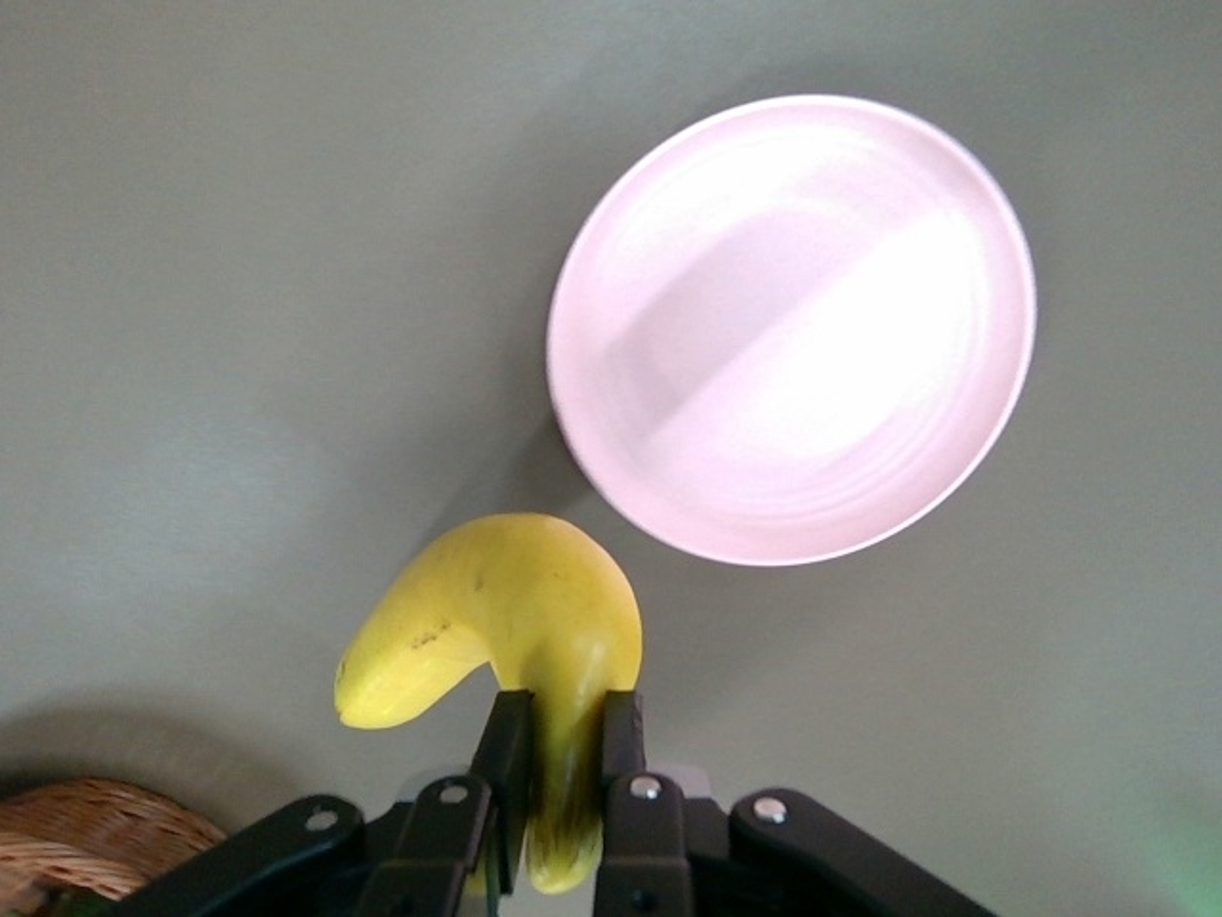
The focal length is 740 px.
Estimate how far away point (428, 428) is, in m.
0.346
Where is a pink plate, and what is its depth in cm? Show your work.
Location: (791, 333)
Edge pixels: (571, 448), (1010, 212)
Size in the image = sqrt((1010 - 571)^2 + (448 - 212)^2) = 498 px
Real size: about 19.8 cm
Depth = focal length * real size / size in the image = 740 * 19.8 / 498 = 29.4 cm
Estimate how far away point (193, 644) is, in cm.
39.9
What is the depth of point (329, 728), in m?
0.423
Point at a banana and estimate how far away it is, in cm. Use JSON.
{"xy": [520, 593], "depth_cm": 16.2}
